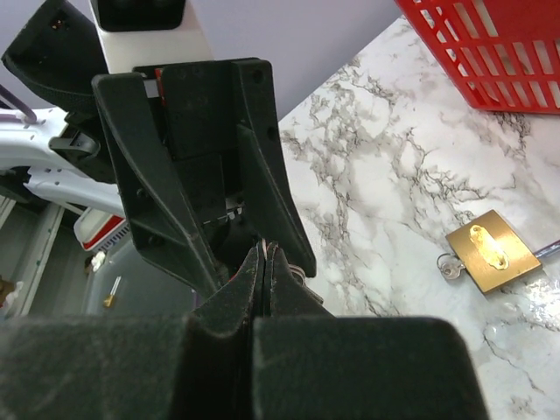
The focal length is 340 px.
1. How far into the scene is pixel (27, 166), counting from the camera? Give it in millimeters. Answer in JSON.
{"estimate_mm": 432}
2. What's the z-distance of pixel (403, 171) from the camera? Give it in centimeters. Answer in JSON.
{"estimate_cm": 42.9}
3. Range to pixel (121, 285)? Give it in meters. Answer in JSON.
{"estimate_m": 0.774}
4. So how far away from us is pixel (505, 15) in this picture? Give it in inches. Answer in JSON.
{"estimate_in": 10.3}
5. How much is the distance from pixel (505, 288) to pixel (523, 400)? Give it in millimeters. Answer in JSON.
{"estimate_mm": 87}
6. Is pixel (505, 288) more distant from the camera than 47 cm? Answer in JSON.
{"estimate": false}
